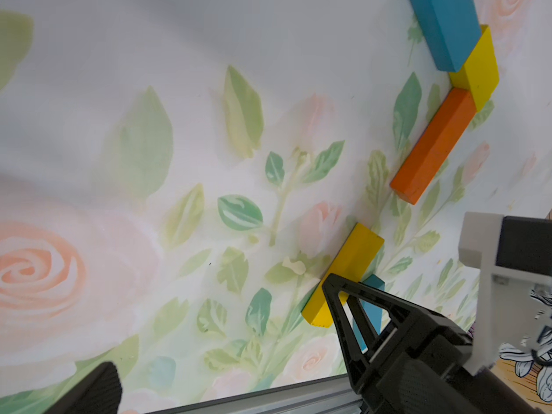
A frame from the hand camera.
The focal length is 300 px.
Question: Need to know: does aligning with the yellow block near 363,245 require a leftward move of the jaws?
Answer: No.

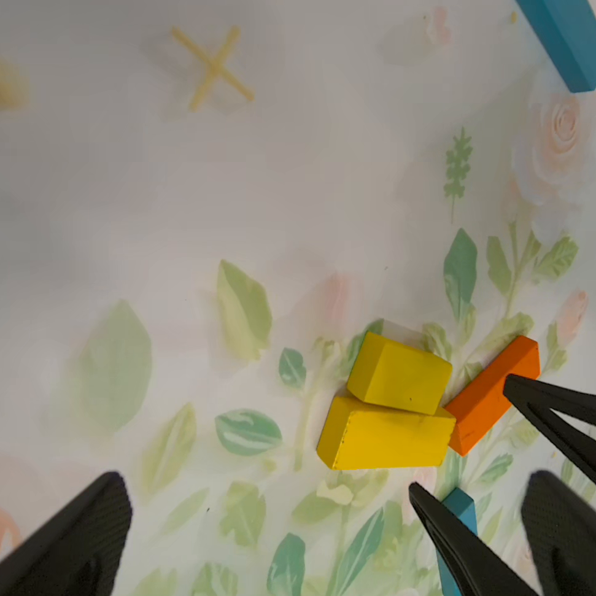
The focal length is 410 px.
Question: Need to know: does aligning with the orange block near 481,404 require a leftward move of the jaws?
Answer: No.

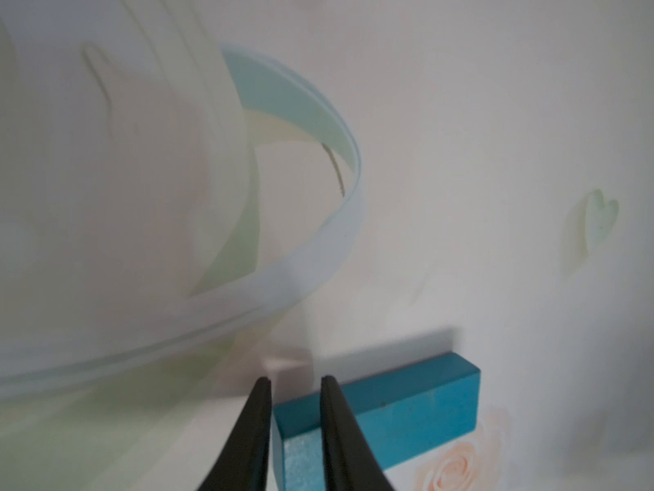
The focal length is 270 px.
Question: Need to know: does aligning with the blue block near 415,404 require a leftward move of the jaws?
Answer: No.

